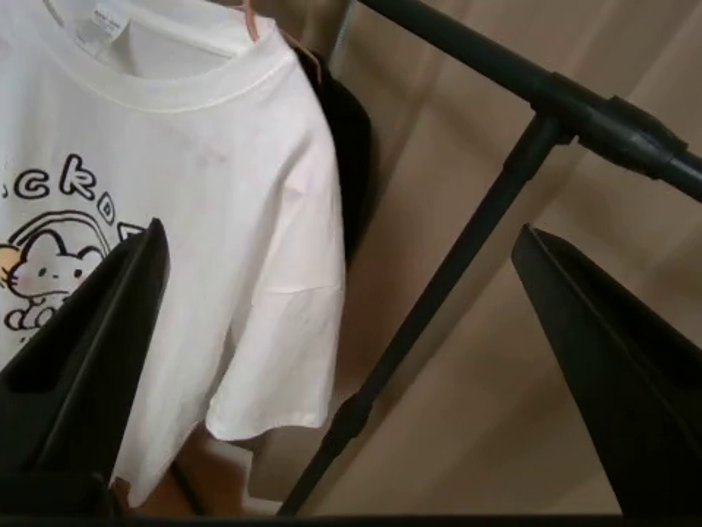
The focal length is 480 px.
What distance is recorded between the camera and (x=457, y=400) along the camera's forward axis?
0.714m

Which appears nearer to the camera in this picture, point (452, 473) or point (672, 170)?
point (672, 170)

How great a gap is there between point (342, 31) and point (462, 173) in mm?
274

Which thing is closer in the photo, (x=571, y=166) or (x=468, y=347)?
(x=571, y=166)

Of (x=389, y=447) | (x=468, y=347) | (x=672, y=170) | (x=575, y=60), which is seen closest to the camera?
(x=672, y=170)

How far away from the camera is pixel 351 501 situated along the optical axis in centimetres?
96.4

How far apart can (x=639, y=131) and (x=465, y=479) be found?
2.057 ft

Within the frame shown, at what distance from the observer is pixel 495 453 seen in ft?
2.268

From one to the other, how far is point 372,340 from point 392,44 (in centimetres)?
45.2

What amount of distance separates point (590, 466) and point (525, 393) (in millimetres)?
107

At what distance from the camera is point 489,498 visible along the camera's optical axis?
0.733 meters

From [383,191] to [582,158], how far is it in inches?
10.47

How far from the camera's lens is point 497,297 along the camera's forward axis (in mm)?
617

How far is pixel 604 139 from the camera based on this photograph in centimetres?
29.4

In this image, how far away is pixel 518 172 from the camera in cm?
34.1

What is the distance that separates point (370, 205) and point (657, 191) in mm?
357

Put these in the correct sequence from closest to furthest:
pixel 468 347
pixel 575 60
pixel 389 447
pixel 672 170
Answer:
pixel 672 170
pixel 575 60
pixel 468 347
pixel 389 447

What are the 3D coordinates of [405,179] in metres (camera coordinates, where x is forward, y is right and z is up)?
(0.661, 0.076, 0.116)

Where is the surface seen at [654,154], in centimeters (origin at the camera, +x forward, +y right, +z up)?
(28.3, 17.4, 6.3)

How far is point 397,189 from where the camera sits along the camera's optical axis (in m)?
0.675

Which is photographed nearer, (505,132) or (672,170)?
(672,170)

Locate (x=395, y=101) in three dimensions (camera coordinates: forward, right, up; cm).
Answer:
(64.1, 6.0, 21.8)

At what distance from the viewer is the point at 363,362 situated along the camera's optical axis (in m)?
0.832
